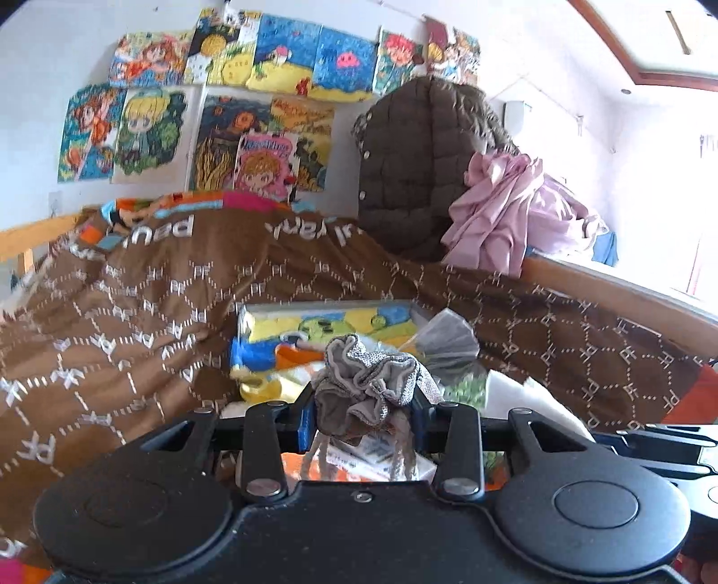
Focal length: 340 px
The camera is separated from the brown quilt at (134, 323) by 0.431 m.
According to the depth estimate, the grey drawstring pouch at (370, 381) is 0.124 m from the camera.
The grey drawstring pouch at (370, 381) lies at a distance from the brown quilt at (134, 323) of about 0.469 m.
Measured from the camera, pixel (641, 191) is 2.033 m away.
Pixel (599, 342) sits 0.449 m from the camera.
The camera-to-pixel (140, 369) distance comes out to 0.343 m.
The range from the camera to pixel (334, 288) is 0.721 m.
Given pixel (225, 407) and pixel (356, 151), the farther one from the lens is pixel (356, 151).
